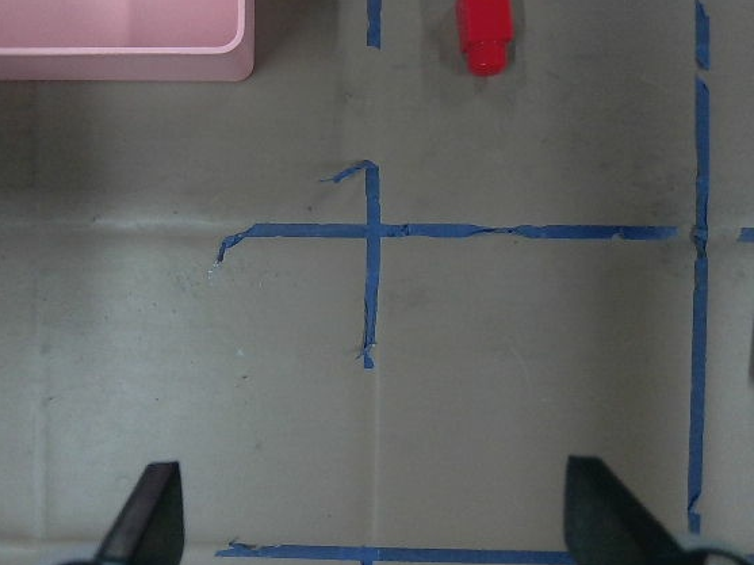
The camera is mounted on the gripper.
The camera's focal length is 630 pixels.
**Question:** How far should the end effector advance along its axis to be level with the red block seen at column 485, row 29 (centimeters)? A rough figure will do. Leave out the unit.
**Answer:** 29

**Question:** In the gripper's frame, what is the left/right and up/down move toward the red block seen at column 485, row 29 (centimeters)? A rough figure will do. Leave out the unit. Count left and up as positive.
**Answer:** (-10, 18)

